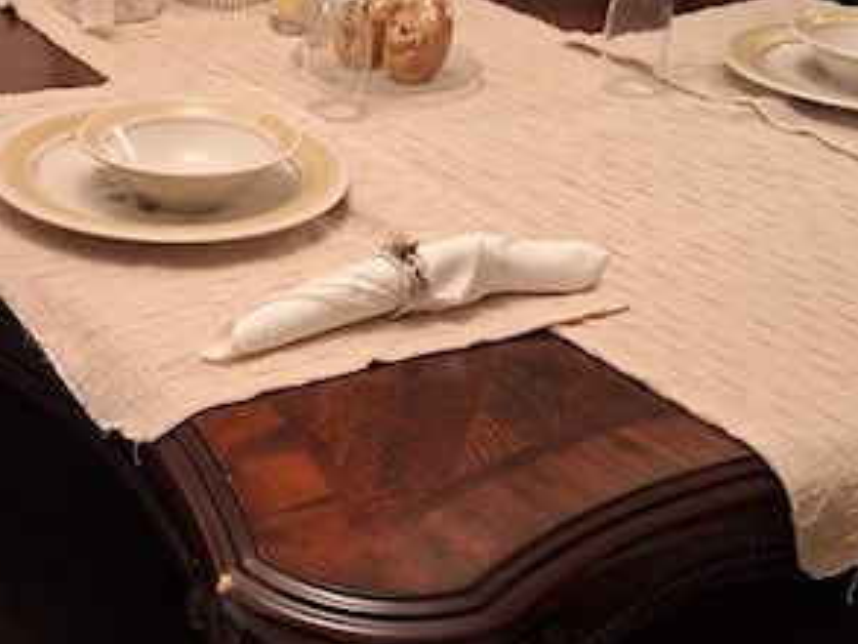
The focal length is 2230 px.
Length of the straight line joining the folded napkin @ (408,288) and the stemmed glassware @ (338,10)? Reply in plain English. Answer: Measured point to point, the folded napkin @ (408,288) and the stemmed glassware @ (338,10) are 1.5 ft apart.
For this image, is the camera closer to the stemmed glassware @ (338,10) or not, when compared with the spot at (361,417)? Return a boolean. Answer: false
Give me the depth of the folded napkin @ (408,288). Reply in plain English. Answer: The z-distance from the camera to the folded napkin @ (408,288) is 4.8 ft.
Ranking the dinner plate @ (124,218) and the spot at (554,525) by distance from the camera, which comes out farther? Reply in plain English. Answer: In terms of distance to the camera, between the dinner plate @ (124,218) and the spot at (554,525) the larger belongs to the dinner plate @ (124,218).
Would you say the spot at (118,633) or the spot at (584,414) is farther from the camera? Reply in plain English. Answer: Depth comparison of the spot at (118,633) and the spot at (584,414): the farther is the spot at (118,633).
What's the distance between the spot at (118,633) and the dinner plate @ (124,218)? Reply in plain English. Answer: Straight-line distance, the spot at (118,633) to the dinner plate @ (124,218): 1.0 ft.
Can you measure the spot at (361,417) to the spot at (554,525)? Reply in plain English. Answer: The spot at (361,417) and the spot at (554,525) sit about 0.5 ft from each other.
